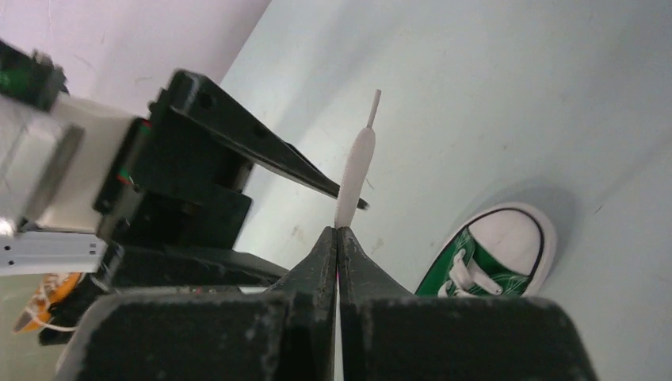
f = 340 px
Query: Camera-to-point at (444, 45) range in mm? No need to be exact. Answer in a sentence.
Result: From where the picture was taken, the point at (444, 45) is about 428 millimetres away.
Query: I'm trying to figure out if the point at (626, 256) or the point at (458, 59) is closer to the camera. Which? Answer in a sentence.
Result: Of the point at (458, 59) and the point at (626, 256), the one nearer the lens is the point at (626, 256).
Query: From where this photo was taken, how far away is the point at (530, 196) in mm? No need to be exact. Answer in a sentence.
Result: The point at (530, 196) lies at roughly 350 millimetres from the camera.
